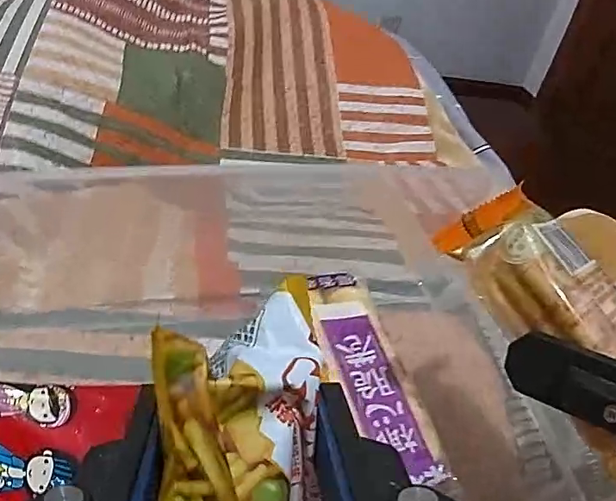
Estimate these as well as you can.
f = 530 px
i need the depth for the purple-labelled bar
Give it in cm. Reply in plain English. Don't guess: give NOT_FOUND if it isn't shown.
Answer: Somewhere near 19.3 cm.
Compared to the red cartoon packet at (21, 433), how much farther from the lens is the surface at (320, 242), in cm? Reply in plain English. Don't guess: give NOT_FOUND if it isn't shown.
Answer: That's about 9.9 cm.
